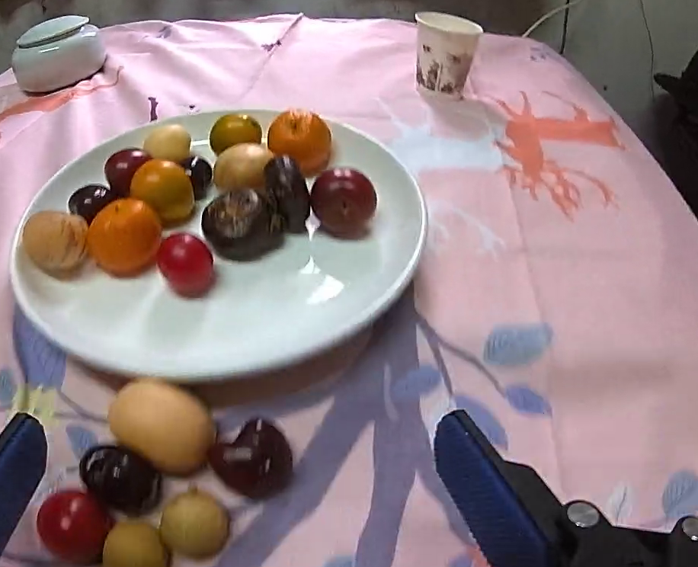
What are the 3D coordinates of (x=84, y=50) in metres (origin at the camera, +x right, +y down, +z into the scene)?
(-0.336, -0.318, 0.496)

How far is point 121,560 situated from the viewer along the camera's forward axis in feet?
0.446

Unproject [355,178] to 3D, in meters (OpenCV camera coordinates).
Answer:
(0.005, -0.062, 0.277)

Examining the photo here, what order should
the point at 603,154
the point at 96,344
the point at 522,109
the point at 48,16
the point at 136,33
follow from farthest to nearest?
the point at 48,16
the point at 136,33
the point at 522,109
the point at 603,154
the point at 96,344

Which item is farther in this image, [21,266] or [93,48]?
[93,48]

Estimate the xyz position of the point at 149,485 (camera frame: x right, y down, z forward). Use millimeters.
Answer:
(-76, 82, 161)

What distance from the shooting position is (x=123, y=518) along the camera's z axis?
0.157 m

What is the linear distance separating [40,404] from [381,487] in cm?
17.3

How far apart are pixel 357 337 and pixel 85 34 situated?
22.18 inches

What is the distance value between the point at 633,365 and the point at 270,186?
24.2cm

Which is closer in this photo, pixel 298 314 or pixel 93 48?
pixel 298 314

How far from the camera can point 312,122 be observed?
1.059 feet

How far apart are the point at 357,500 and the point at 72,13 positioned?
1.476 metres

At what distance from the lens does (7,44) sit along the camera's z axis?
1.083 metres

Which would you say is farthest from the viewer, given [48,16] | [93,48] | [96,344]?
[48,16]

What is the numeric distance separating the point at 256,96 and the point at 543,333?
1.219 ft

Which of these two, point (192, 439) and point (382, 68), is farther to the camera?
point (382, 68)

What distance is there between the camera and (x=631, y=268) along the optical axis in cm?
28.4

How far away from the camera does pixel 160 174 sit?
27.1 centimetres

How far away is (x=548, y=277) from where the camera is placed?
278 mm

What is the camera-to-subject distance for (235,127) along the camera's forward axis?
1.057 ft

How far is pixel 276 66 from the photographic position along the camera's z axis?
1.702ft

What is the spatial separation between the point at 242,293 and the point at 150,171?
0.101 m
